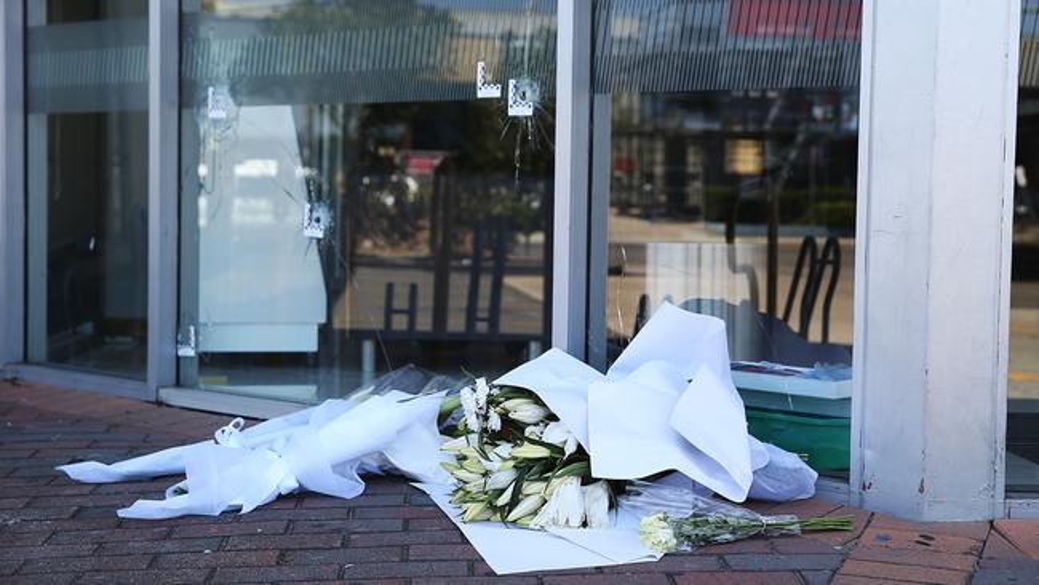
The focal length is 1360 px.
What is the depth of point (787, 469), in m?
4.711
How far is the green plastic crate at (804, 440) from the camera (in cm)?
502.7
